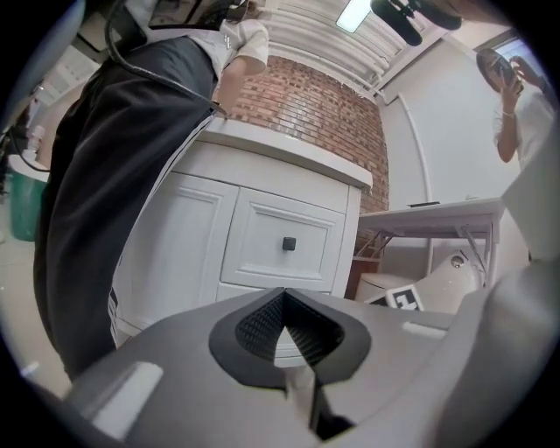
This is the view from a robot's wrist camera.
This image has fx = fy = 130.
### Estimate the true distance between pixel (380,121) and the wall at (324,115).
A. 577 millimetres
B. 1027 millimetres
B.

### Give me the range from the camera to the wall at (324,115).
A. 4101 millimetres
B. 1006 millimetres
C. 498 millimetres
D. 2031 millimetres
B.

### Which one is closer to the lens, pixel (380,121) or pixel (273,235), in this image?
A. pixel (380,121)
B. pixel (273,235)
B.

### i need the depth for pixel (190,192)
A. 277 millimetres
B. 561 millimetres
A.

